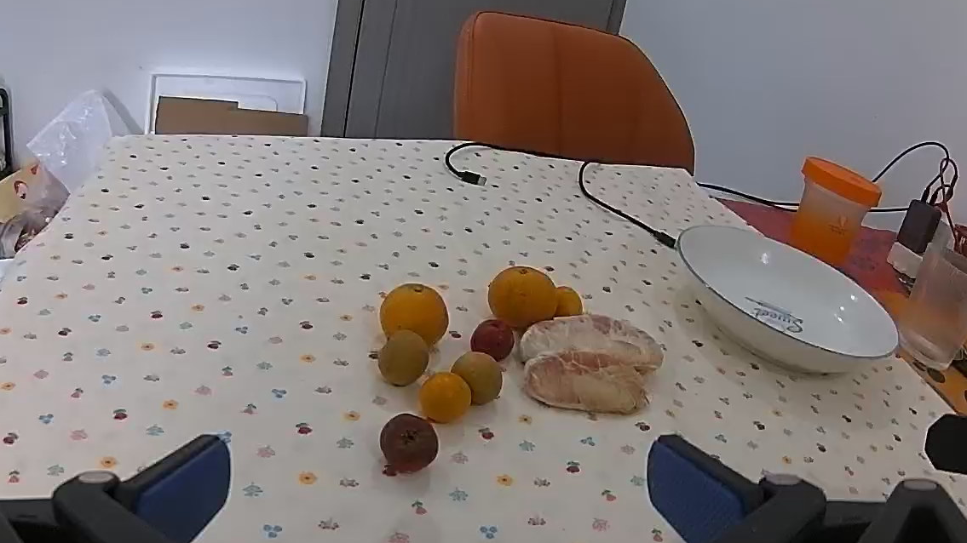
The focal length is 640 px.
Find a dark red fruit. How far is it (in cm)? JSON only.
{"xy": [407, 444], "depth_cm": 27.4}
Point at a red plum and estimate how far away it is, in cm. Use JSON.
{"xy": [492, 335], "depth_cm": 36.8}
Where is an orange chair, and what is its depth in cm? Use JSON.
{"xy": [568, 91], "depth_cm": 93.6}
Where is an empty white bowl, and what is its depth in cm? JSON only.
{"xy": [785, 310], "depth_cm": 50.3}
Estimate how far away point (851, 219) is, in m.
0.621
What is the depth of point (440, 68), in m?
1.868
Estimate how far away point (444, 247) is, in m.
0.496
